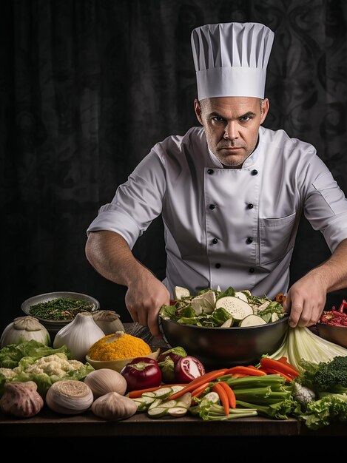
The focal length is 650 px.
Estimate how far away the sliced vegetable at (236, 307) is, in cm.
192.2
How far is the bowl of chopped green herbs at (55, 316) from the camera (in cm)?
244.9
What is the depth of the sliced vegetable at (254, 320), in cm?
189.1
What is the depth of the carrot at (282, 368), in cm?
183.6
